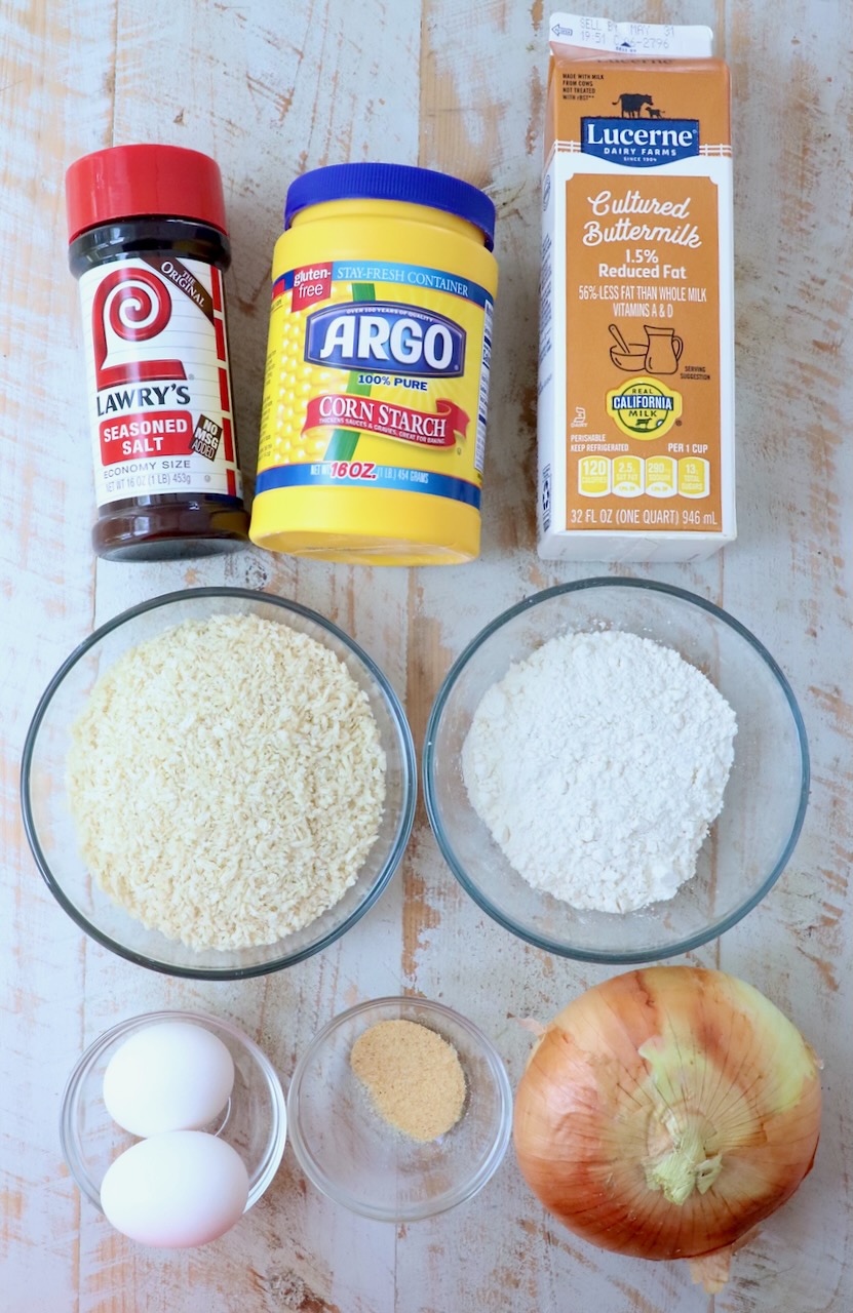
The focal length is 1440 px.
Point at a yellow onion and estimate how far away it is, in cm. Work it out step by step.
Location: (668, 1116)
Opposite edges: (537, 1192), (802, 1037)
Span in pixels = √((802 − 537)² + (1192 − 1037)²) = 307 px
Real span ≈ 12.1 cm
Distance from the camera = focal length × real span / span in pixels = 1440 × 12.1 / 307 = 56.8 cm
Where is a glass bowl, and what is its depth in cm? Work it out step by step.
Location: (61, 821)
Opposite edges: (22, 793), (416, 782)
Span in pixels = √((416 − 22)² + (793 − 782)²) = 394 px
Real span ≈ 16.9 cm
Distance from the camera = focal length × real span / span in pixels = 1440 × 16.9 / 394 = 61.8 cm
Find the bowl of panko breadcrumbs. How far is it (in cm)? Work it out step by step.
Location: (219, 782)
Opposite edges: (33, 848), (403, 718)
Span in pixels = √((403 − 33)² + (848 − 718)²) = 392 px
Real span ≈ 16.3 cm
Distance from the camera = focal length × real span / span in pixels = 1440 × 16.3 / 392 = 59.9 cm
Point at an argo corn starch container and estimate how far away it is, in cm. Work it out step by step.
Location: (376, 369)
Opposite edges: (364, 562), (392, 164)
Span in pixels = √((392 − 364)² + (562 − 164)²) = 399 px
Real span ≈ 15.7 cm
Distance from the camera = focal length × real span / span in pixels = 1440 × 15.7 / 399 = 56.7 cm
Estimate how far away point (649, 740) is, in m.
0.591
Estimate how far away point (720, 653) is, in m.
0.629
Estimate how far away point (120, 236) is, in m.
0.577
